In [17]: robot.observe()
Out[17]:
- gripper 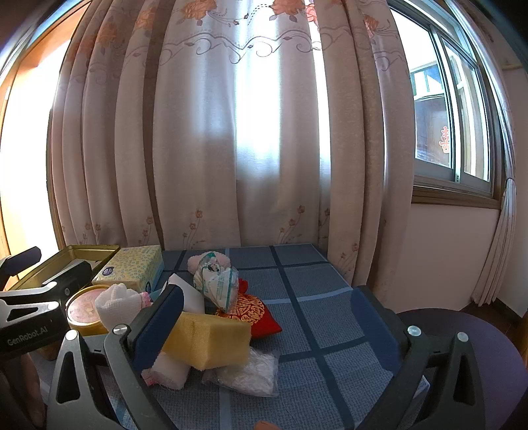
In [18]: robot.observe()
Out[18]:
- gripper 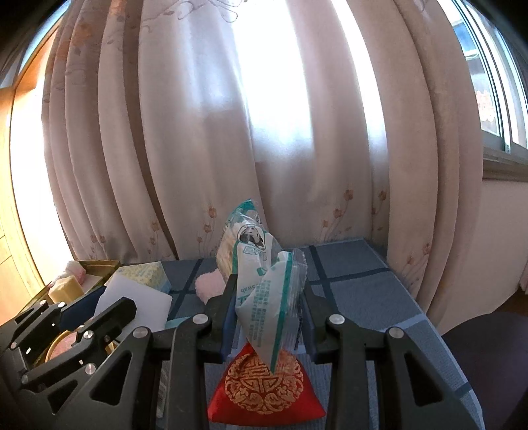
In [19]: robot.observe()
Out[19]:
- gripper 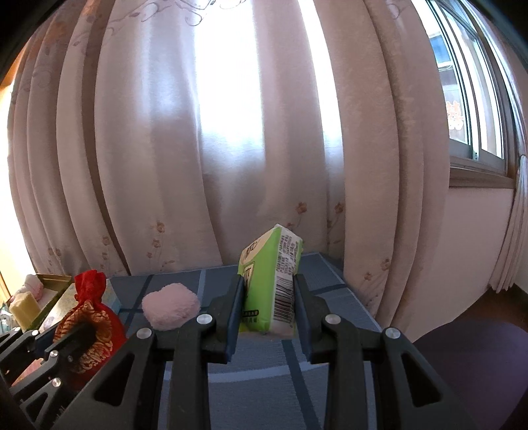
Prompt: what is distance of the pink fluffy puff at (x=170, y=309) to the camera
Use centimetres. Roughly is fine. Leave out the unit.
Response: 20

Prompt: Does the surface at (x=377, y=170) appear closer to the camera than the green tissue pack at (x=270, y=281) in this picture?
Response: no

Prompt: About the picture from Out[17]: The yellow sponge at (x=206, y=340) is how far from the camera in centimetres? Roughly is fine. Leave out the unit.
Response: 13

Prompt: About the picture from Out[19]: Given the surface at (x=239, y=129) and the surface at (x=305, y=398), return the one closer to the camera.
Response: surface at (x=305, y=398)

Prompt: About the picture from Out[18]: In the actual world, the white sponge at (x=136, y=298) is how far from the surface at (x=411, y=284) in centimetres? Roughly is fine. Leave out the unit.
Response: 33

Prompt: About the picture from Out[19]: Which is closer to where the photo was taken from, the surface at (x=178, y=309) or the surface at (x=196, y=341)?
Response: surface at (x=196, y=341)

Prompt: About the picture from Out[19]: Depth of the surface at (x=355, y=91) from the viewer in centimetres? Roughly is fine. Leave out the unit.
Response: 18

